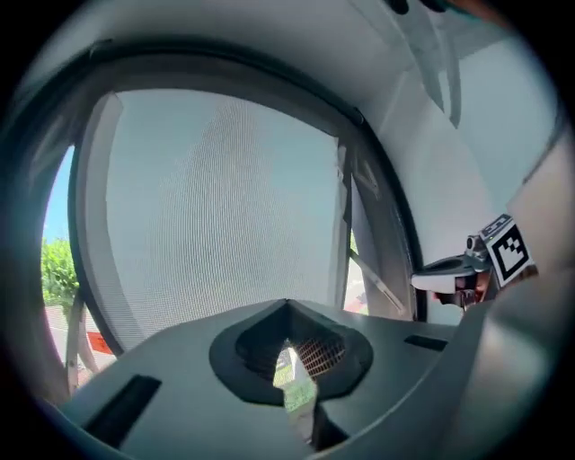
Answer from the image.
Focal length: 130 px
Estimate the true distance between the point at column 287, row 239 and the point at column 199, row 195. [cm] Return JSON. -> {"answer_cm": 25.9}
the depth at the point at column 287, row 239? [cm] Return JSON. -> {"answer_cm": 40.0}
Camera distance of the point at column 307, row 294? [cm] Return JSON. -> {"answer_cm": 45.9}
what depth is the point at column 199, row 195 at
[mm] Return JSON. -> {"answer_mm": 268}
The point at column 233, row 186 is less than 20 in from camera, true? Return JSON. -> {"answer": true}
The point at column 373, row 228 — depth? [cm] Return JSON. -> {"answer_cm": 45.2}
